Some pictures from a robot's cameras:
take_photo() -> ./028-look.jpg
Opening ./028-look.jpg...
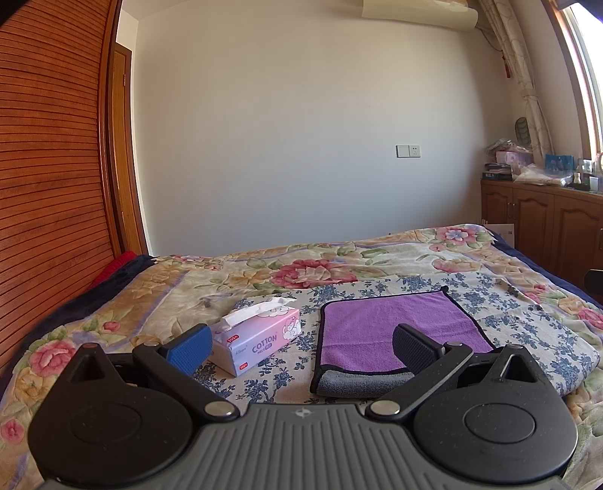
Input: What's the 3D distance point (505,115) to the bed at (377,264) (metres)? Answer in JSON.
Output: {"answer_m": 1.85}
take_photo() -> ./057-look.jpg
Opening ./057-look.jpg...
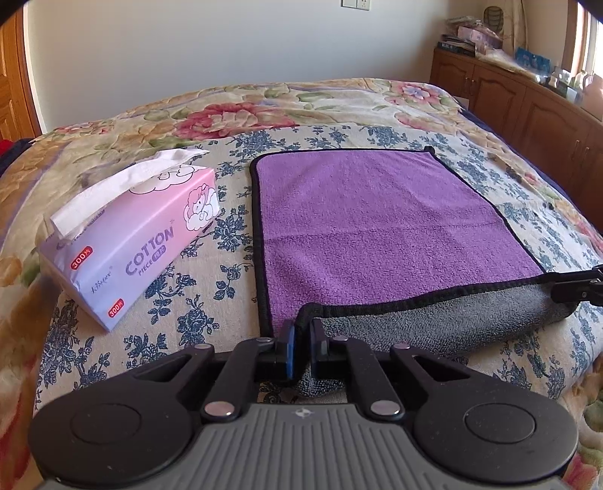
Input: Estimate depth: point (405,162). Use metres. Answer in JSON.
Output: {"answer_m": 0.36}
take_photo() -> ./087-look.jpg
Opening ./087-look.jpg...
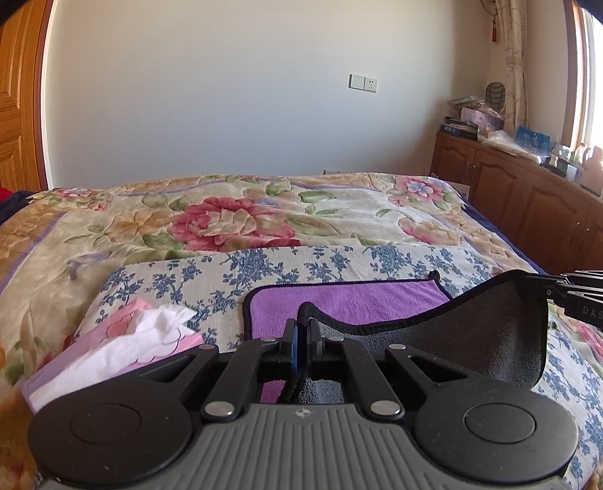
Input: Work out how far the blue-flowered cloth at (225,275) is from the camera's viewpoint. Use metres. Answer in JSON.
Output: {"answer_m": 0.38}
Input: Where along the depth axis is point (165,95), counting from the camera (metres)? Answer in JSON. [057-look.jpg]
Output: {"answer_m": 1.19}
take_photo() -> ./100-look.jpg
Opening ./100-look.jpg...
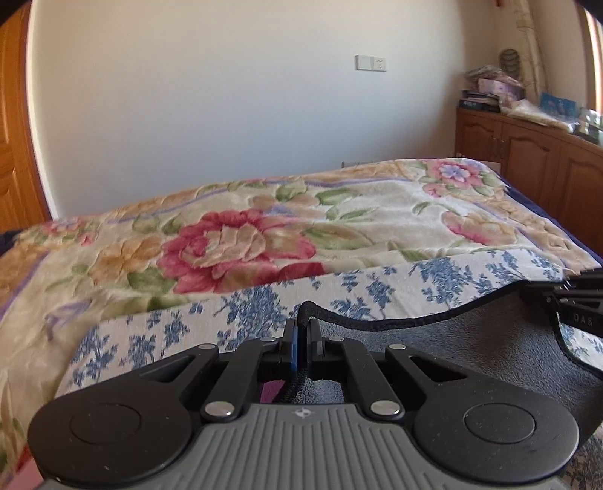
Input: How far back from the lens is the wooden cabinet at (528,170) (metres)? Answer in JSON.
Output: {"answer_m": 0.96}
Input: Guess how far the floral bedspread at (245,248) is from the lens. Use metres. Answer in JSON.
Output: {"answer_m": 0.44}
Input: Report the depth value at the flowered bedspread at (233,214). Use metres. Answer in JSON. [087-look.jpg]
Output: {"answer_m": 0.60}
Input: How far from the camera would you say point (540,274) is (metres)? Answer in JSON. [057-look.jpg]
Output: {"answer_m": 0.19}
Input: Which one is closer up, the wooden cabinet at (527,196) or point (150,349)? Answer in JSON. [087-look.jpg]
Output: {"answer": "point (150,349)"}
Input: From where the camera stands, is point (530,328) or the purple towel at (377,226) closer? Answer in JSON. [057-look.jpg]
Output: {"answer": "point (530,328)"}
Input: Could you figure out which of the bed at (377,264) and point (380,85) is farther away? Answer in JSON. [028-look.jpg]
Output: {"answer": "point (380,85)"}
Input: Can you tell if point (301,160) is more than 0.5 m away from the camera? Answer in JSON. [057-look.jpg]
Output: {"answer": false}
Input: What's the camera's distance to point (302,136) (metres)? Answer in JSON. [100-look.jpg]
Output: {"answer_m": 1.31}
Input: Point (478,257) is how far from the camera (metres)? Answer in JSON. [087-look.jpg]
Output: {"answer_m": 0.51}
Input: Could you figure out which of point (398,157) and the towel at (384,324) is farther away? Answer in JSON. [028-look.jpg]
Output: {"answer": "point (398,157)"}
